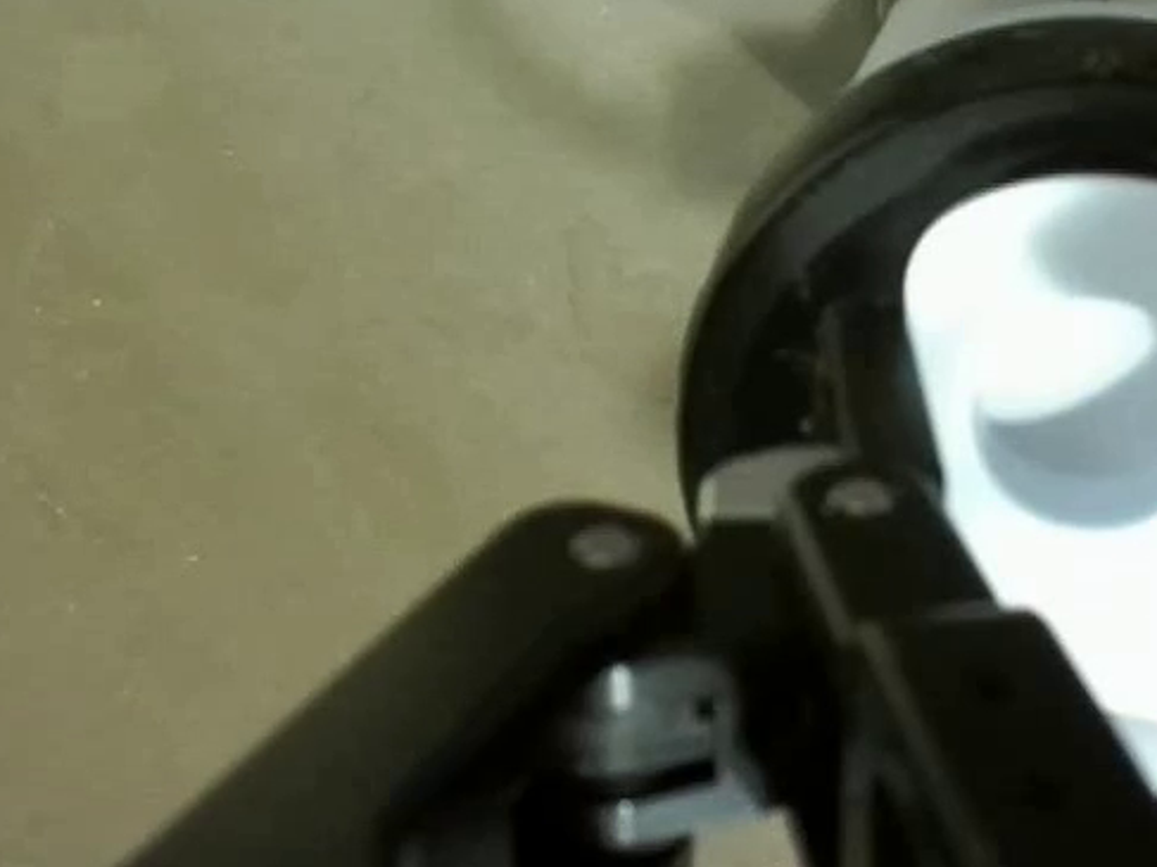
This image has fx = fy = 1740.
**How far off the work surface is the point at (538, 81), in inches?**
about 0.0 inches

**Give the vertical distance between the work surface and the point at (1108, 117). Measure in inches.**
about 6.1 inches

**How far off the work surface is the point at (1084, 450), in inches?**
about 6.9 inches

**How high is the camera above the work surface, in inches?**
about 12.7 inches

